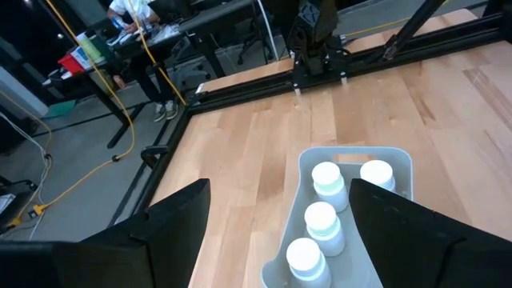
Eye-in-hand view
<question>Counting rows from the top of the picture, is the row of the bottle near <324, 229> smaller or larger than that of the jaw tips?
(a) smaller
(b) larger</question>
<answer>b</answer>
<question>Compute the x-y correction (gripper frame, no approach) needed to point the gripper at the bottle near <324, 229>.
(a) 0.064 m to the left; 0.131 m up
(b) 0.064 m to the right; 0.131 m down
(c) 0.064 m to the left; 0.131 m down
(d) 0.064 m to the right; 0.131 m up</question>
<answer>b</answer>
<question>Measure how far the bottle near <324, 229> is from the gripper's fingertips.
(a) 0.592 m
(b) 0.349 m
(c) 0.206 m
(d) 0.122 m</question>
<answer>c</answer>
